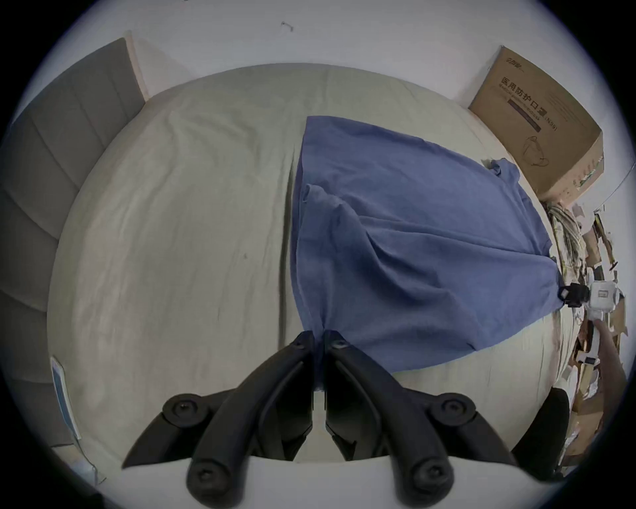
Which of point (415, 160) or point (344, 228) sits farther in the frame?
point (415, 160)

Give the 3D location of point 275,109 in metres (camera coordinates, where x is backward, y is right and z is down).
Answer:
(-0.264, -0.076, -0.259)

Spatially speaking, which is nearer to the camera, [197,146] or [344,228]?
[344,228]

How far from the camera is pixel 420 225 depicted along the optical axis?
0.183 metres

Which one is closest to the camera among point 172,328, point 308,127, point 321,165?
point 172,328

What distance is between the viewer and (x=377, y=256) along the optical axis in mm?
163

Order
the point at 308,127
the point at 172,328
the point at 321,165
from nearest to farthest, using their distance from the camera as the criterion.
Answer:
the point at 172,328
the point at 321,165
the point at 308,127

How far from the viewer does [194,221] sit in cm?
17.2

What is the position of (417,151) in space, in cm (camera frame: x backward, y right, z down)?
(-23.8, 15.4, -16.1)

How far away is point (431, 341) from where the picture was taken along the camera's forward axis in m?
0.142

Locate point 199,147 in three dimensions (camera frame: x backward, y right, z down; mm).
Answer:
(-217, -178, -163)

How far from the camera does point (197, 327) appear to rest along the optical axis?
13.6 cm

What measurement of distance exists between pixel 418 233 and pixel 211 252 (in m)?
0.207

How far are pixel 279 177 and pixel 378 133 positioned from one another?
0.557 feet

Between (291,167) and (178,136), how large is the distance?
0.801 ft

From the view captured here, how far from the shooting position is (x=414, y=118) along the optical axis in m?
0.316

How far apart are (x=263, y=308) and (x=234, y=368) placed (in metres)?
0.058

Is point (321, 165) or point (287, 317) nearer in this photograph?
point (287, 317)

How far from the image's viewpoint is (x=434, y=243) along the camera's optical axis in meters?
0.176

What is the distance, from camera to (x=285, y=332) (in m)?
0.144

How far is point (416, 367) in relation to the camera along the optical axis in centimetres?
13.7

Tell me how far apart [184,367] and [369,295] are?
18.0 centimetres

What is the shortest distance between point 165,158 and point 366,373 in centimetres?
36.1
